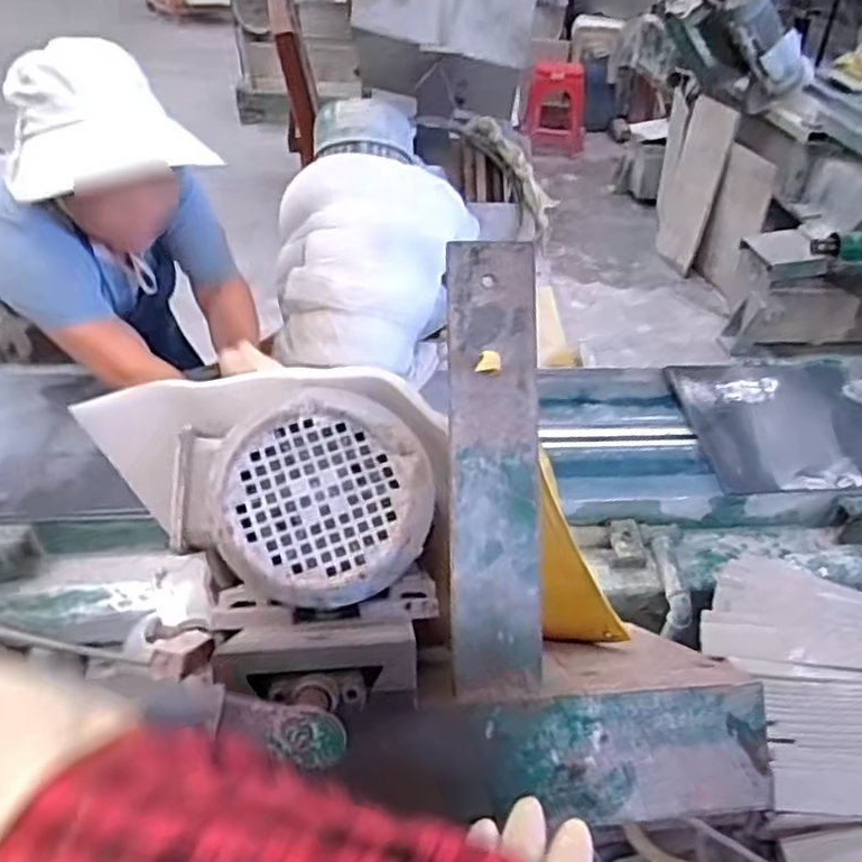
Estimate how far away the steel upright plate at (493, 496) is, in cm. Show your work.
Edge pixels: (490, 240), (496, 695)
Actual size ≈ 29.6 cm
Size in pixels = √((496 - 490)² + (695 - 240)²) = 455 px
Focal length ≈ 740 px
Depth = focal length × actual size / size in pixels = 740 × 29.6 / 455 = 48.1 cm
